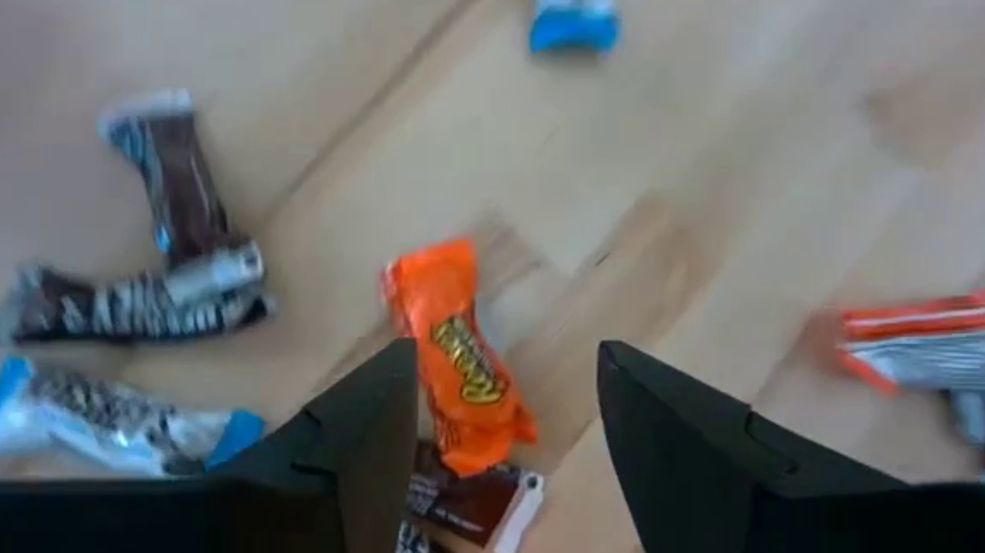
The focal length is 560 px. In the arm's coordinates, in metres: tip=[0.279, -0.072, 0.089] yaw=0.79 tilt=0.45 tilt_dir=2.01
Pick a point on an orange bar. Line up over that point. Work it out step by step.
Orange bar: pixel (463, 362)
Where the gripper would land: (451, 339)
Gap right in the image: about 0.004 m
Gap up in the image: about -0.007 m
Image right, in the arm's axes = (cos(yaw), sin(yaw)) = (cos(0.79), sin(0.79)) = (0.704, 0.710)
Image up, in the arm's axes = (-sin(yaw), cos(yaw)) = (-0.710, 0.704)
Move = gap right * image right + gap up * image up = 0.004 * (0.704, 0.710) + (-0.007) * (-0.710, 0.704) = (0.008, -0.002) m
Target = tip + move = (0.279, -0.072) + (0.008, -0.002) = (0.287, -0.074) m
Length of the move = sqrt(0.008^2 + (-0.002)^2) = 0.008 m
Lined up before the move (within 0.02 m)? 0.008 < 0.02, so yes
